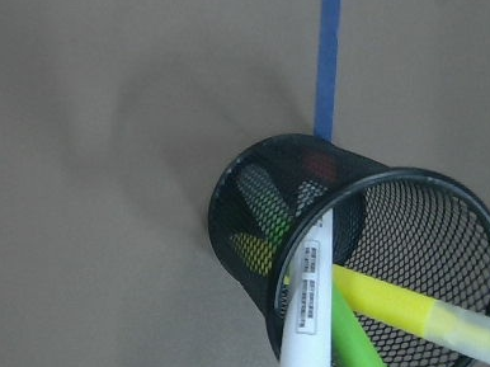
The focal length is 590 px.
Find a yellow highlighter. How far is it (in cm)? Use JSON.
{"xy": [483, 338], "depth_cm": 20.2}
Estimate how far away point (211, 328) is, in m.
0.30
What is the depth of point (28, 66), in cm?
25.8
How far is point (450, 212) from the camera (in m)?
0.22
